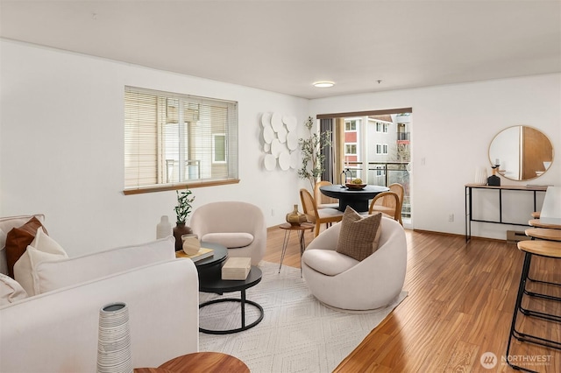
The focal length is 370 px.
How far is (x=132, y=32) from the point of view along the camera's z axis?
130 inches

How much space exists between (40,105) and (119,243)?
171cm

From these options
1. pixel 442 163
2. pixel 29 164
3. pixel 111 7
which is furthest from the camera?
pixel 442 163

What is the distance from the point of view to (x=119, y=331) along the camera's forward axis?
1.12 m

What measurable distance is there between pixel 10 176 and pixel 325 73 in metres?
3.79

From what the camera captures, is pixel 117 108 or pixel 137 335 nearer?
pixel 137 335

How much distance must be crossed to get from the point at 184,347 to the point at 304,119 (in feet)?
20.3

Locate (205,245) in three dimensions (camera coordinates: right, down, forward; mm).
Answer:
(-700, 553, 3451)

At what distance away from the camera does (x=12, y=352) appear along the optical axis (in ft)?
3.94

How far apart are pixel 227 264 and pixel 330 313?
980 mm

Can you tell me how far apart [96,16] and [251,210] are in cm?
247

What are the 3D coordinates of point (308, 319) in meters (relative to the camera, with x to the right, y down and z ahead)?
(0.22, 1.07, 2.99)

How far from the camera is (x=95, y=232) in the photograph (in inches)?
163

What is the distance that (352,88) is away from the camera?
627 centimetres

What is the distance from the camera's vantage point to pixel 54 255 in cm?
201

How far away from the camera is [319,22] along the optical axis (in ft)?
9.91

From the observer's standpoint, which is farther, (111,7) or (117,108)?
(117,108)

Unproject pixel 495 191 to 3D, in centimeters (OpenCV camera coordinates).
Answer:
(330, 7, 566)

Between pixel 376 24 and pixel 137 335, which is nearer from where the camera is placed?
pixel 137 335

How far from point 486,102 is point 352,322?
4.42 meters

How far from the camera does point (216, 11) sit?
281 cm

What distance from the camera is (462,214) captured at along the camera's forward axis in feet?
19.5

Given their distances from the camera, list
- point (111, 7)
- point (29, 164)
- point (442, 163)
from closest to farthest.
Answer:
1. point (111, 7)
2. point (29, 164)
3. point (442, 163)
